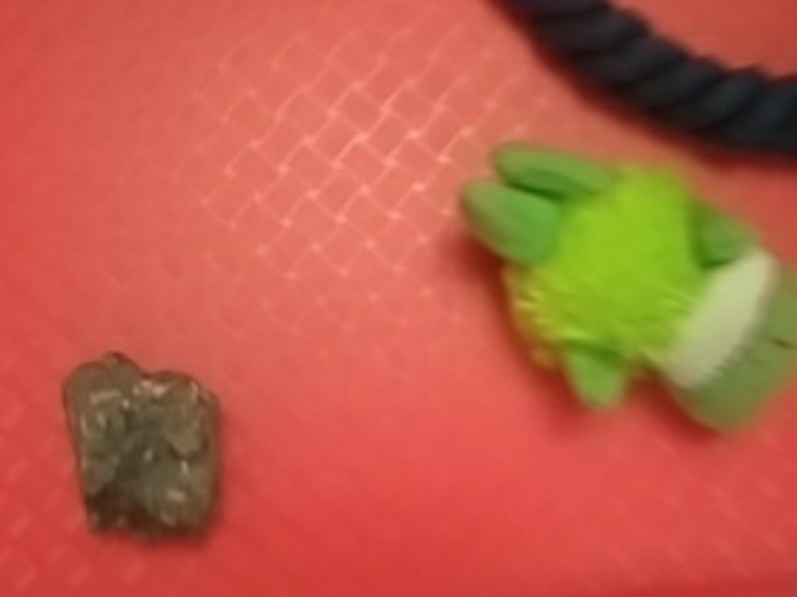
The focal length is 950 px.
1. Which direction of camera yaw, right or left, would take the rock farther from the middle of the image?
right
2. Gust hitting the tray at pixel (18, 35) on its centre-facing side: would it move right or left in the photo?
left
3. If x were measured rightward from the left edge, which of the rock and the image centre would have the higher x, the object or the centre?
the centre
